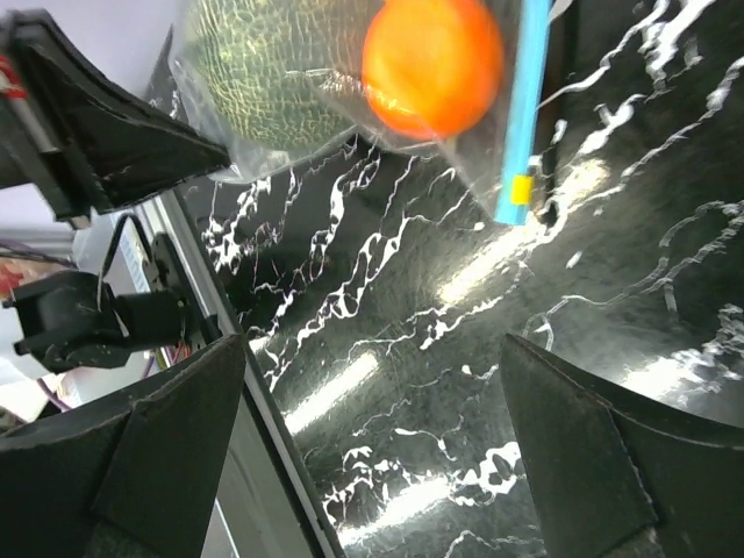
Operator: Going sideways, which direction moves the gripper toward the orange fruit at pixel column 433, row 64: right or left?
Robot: right
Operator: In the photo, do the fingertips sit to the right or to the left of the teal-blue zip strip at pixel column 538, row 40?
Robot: left
